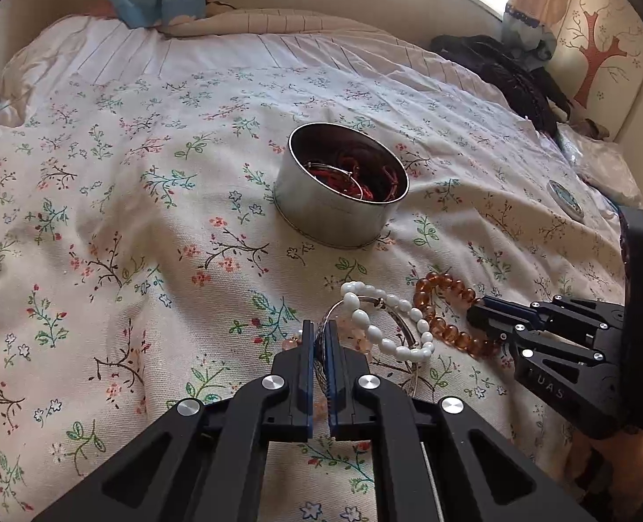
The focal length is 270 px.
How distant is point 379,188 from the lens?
0.733 feet

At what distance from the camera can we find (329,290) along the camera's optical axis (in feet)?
0.571

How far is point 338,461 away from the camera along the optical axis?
0.108 m

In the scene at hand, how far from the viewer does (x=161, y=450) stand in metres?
0.049

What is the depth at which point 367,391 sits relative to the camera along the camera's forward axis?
0.242ft

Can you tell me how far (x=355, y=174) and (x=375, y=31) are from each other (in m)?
0.813

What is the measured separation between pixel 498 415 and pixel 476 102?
75.1cm

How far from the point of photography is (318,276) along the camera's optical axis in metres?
0.178

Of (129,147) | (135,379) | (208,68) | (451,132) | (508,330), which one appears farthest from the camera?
(208,68)

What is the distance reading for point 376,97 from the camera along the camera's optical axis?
369 millimetres

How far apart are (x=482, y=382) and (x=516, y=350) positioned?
3.1 cm

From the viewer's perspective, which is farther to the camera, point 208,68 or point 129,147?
point 208,68

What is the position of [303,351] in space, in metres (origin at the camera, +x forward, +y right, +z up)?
(0.098, -0.007, -0.034)

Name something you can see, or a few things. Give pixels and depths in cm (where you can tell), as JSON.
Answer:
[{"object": "round metal tin", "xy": [339, 213], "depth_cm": 17.6}, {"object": "amber bead bracelet", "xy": [449, 317]}, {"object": "bedspread", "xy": [139, 237], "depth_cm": 15.2}, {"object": "white bead bracelet", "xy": [386, 321]}]

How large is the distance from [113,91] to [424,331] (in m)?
0.560

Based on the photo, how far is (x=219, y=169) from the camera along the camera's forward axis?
19.6 cm

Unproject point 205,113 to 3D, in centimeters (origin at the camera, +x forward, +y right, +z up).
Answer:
(25.7, -13.1, 16.9)

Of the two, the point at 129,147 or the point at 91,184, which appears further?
the point at 129,147
